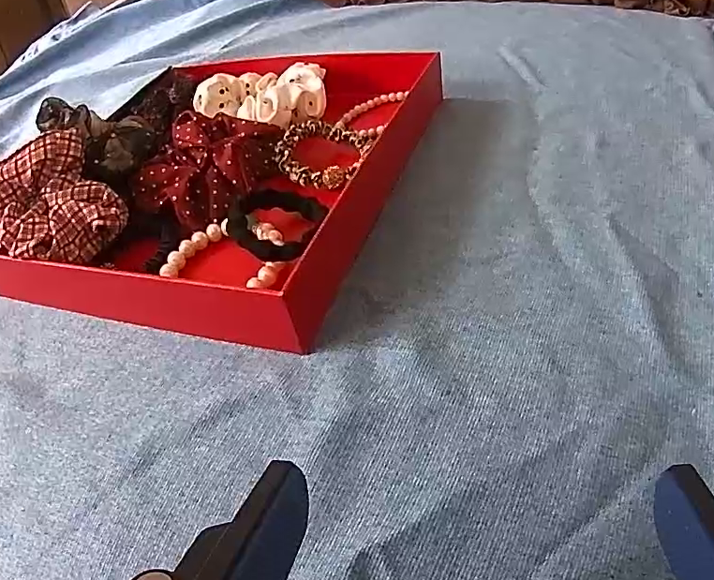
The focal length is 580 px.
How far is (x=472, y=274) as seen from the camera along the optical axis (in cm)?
25.5

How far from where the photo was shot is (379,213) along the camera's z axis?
0.302 m

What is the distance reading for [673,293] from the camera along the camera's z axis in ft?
0.727

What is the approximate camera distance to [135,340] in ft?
0.869

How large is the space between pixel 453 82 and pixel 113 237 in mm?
258

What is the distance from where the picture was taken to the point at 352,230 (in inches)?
10.64

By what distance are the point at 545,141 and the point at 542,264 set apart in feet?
0.369

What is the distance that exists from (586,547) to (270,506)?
0.348ft

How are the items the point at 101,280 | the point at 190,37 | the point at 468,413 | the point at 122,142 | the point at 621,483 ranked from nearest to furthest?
the point at 621,483 < the point at 468,413 < the point at 101,280 < the point at 122,142 < the point at 190,37

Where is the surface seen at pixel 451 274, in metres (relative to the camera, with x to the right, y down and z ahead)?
(0.042, -0.007, 0.258)

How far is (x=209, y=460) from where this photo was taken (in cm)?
20.7

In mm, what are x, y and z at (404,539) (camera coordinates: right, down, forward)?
(12, 78, 168)

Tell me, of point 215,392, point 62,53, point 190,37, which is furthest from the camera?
point 62,53

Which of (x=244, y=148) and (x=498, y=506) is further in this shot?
(x=244, y=148)

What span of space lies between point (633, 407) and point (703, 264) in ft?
0.305

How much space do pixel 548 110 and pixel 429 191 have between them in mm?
116

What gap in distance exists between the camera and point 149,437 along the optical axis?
22.0cm

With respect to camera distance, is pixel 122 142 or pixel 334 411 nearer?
pixel 334 411

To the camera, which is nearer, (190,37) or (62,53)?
(190,37)

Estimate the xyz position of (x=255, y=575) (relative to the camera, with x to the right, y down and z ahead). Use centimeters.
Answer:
(-1.9, 4.7, 8.7)

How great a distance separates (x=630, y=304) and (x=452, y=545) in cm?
12.7

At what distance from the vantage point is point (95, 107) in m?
0.520

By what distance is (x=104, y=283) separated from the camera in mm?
259
